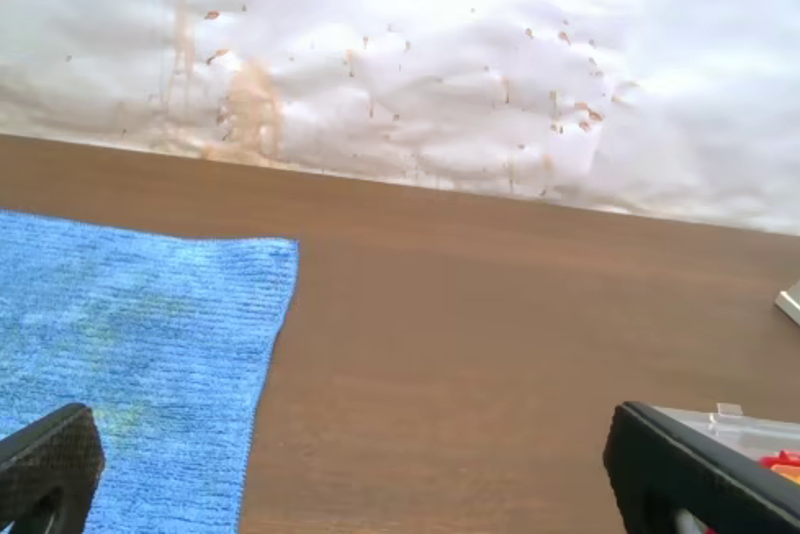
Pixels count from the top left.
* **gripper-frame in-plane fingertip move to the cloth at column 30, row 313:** 23 cm left and 13 cm down
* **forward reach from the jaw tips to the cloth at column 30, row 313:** 21 cm
